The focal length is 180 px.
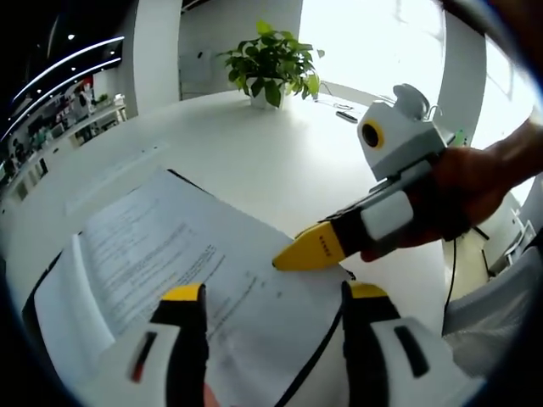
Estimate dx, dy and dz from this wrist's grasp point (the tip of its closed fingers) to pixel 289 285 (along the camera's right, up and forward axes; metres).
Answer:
(0.009, -0.008, 0.020)

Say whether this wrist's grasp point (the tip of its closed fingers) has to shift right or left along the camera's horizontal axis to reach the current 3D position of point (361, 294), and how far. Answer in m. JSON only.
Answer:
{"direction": "right", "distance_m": 0.046}

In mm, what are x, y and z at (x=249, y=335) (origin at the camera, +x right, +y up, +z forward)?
(-18, -96, 104)

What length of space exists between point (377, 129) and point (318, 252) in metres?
0.114

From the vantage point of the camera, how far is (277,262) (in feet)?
0.390

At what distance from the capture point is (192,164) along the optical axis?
0.287 metres

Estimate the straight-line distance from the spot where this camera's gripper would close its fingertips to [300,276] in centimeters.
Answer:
3.3

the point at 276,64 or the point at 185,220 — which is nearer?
the point at 185,220

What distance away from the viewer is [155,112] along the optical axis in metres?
0.641

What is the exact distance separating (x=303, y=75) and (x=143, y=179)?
25.20 inches

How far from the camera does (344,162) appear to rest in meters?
0.339

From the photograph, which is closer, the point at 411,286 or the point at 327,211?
the point at 411,286

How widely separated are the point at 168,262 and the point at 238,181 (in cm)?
15.3

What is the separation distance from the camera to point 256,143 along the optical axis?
36.2 centimetres

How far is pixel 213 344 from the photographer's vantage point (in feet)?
0.311

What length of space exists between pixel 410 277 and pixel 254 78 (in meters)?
0.668

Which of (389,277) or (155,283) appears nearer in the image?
(155,283)

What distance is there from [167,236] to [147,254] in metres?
0.031

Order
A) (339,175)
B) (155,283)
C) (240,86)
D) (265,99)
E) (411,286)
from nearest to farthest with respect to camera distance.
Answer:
1. (155,283)
2. (411,286)
3. (339,175)
4. (265,99)
5. (240,86)

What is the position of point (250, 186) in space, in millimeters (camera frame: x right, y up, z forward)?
(-33, 23, 250)

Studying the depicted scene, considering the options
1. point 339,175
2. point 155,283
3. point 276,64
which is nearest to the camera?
point 155,283

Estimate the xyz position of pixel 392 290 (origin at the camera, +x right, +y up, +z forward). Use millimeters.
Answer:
(126, -93, 144)

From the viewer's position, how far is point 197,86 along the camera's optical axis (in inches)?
96.62

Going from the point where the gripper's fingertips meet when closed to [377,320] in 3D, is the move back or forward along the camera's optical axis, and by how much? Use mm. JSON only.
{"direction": "back", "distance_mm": 57}

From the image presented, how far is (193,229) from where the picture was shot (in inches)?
6.95

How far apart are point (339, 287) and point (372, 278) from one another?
1.93 inches

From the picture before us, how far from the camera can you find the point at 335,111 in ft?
2.501
